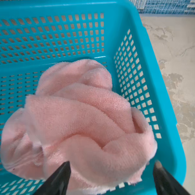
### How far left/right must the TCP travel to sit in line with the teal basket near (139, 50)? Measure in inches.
It comes to 1.7 inches right.

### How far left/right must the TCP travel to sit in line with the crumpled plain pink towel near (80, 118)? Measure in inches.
It comes to 1.6 inches left.

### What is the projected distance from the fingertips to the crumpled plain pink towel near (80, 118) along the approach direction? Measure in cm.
5.5 centimeters more.

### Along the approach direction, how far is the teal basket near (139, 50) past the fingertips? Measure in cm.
It's 11.1 centimeters.

